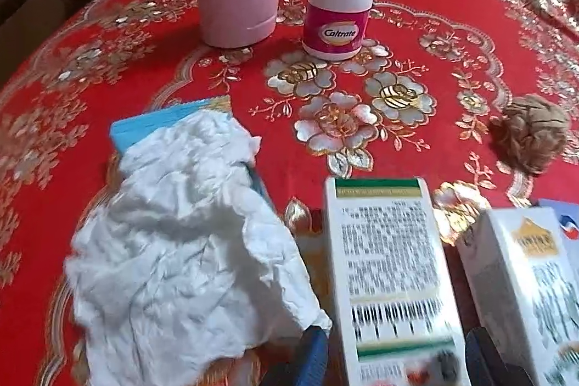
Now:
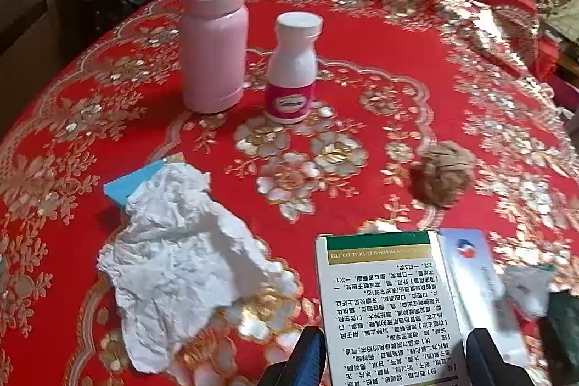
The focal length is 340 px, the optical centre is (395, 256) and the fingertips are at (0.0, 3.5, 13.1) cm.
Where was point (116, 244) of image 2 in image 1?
[97, 215]
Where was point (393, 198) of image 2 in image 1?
[473, 157]
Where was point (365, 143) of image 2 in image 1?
[431, 89]
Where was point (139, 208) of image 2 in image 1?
[135, 169]
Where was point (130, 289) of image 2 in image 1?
[94, 298]
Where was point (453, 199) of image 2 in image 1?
[543, 163]
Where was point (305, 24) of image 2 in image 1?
out of view
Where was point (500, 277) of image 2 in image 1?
out of view
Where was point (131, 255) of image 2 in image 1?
[111, 239]
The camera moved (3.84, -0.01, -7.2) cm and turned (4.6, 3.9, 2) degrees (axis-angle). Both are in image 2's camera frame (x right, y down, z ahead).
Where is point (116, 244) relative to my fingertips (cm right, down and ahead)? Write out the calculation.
Match in image 1: (97, 215)
Lens distortion: noticeable, but triangulation still works here
Corrected for the turn = (97, 215) rotated by (-4.6, -3.9, -2) degrees = (54, 252)
Shift in x = 54 - 116 = -62 px
Pixels from centre = 54 - 395 = -341 px
Depth = (focal length · move right - pixels from centre · move ahead) / shift = (340 · 3.84 - (-341) · (-7.2)) / (-62) = (1305.6 - 2455.2) / (-62) = -1149.6 / (-62) = 18.5 cm
Right of the camera ≈ -20.3 cm
Down from the camera ≈ -0.8 cm
From the fingertips = (right, down, depth) - fingertips = (-20.3, -0.8, 18.5) - (0.0, 3.5, 13.1) = (-20.3, -4.3, 5.4) cm
Would closing now pinch that exact spot? no
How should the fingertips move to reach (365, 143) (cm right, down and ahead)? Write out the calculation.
Match in image 1: (431, 89)
Lens distortion: too large to triangulate
Depth by eye ≈ 33.3 cm
Right of the camera ≈ -3.1 cm
Down from the camera ≈ -11.5 cm
From the fingertips = (right, down, depth) - fingertips = (-3.1, -11.5, 33.3) - (0.0, 3.5, 13.1) = (-3.1, -15.0, 20.2) cm
Would closing now pinch that exact spot? no
